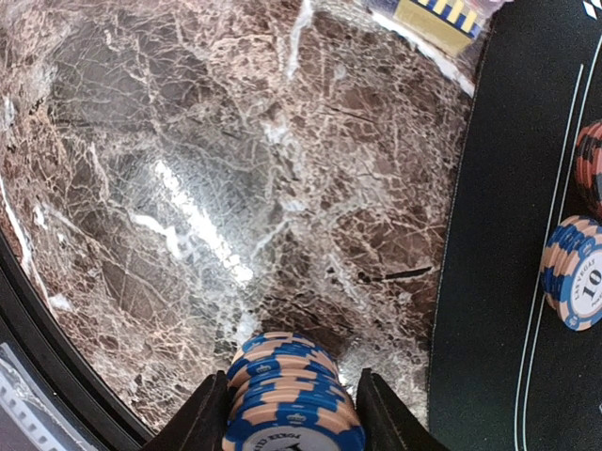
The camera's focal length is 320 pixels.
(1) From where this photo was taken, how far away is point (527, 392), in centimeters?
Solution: Approximately 10.9 centimeters.
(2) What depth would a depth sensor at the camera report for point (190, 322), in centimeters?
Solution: Roughly 11.8 centimeters from the viewpoint.
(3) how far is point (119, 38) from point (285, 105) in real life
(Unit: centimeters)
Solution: Roughly 7.7 centimeters in a straight line.
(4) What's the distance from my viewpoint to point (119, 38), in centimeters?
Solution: It's about 10.3 centimeters away.
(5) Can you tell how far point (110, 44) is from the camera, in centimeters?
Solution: It's about 10.4 centimeters away.
